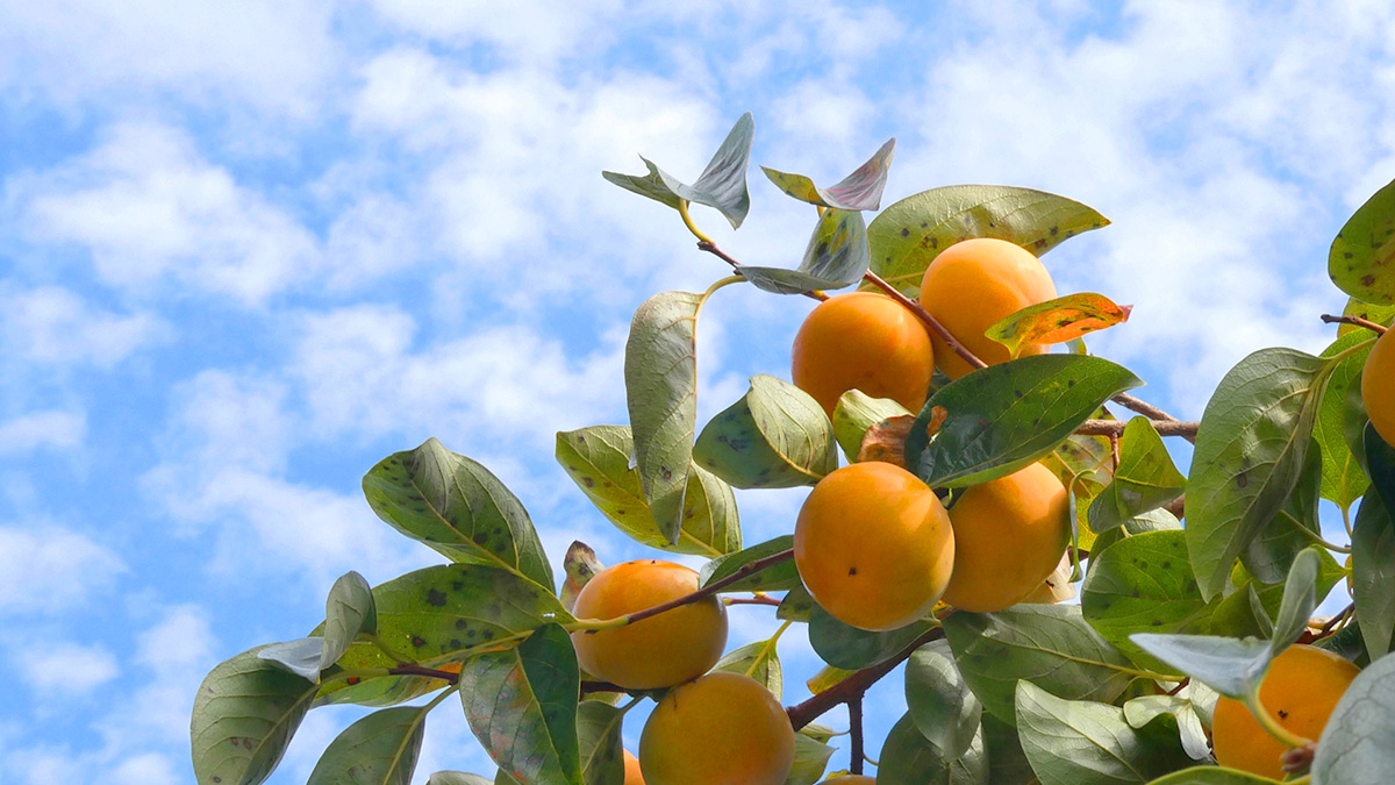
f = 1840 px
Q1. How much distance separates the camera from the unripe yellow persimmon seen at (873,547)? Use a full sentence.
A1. Relative to the camera, the unripe yellow persimmon seen at (873,547) sits at a depth of 73 cm.

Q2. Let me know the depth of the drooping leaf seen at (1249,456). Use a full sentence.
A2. The estimated depth of the drooping leaf seen at (1249,456) from the camera is 74 cm.

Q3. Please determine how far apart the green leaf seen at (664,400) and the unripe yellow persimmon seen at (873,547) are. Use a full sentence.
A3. The actual distance between the green leaf seen at (664,400) and the unripe yellow persimmon seen at (873,547) is close to 12 cm.

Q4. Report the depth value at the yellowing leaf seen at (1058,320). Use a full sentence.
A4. The yellowing leaf seen at (1058,320) has a depth from the camera of 81 cm.

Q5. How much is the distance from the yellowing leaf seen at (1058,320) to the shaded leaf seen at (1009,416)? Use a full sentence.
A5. Measured in 3D, the distance from the yellowing leaf seen at (1058,320) to the shaded leaf seen at (1009,416) is 8 cm.

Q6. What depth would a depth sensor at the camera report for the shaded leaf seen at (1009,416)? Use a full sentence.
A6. The shaded leaf seen at (1009,416) sits 75 cm from the camera.

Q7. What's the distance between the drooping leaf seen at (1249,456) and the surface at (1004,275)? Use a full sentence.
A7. The estimated distance from the surface at (1004,275) to the drooping leaf seen at (1249,456) is 15 cm.

